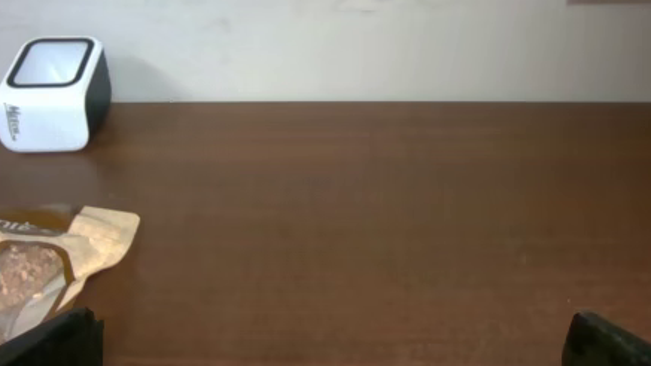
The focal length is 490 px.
| viewer distance to the brown table at <426, 234> (centimeters) | 40.1 |
| Euclidean distance the white scanner at <51, 92> to the brown table at <426, 234> (centimeters) | 39.2 |
| camera range to the point at <504, 302> (centimeters) | 33.7 |
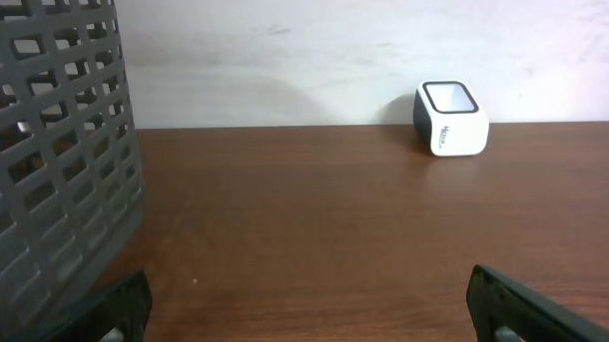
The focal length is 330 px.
| viewer distance to the point at <493, 29> (centimeters) | 53.9 |
| Euclidean distance the point at <19, 291> to the point at <493, 29> (centimeters) | 68.5 |
| camera range to the point at <493, 258> (centimeters) | 32.5 |
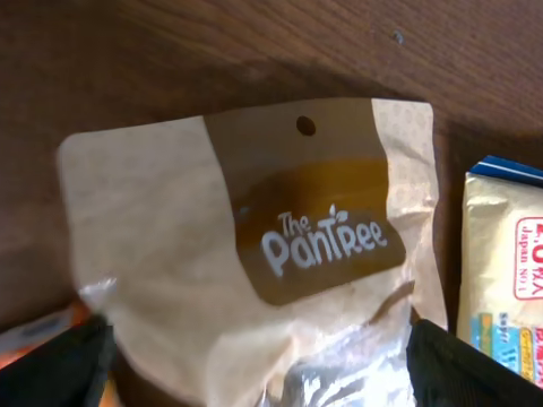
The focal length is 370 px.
| viewer distance to the point at <528, 322> (centimeters) | 16.1 |
| Euclidean distance the pouch at <240, 227> to the point at <109, 216> (centimeters) | 4.3 |
| camera range to the pouch at <240, 227> (centimeters) | 11.4 |
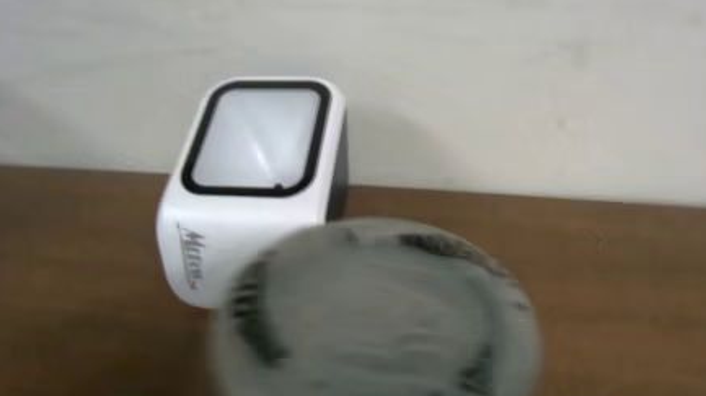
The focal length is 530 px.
| viewer distance to the counter at <4, 300> (centimeters) | 31.3 |
| Euclidean distance the counter at <4, 300> to the point at <158, 186> (centimeters) | 13.1 |
| camera range to the point at <292, 88> (centimeters) | 31.7 |
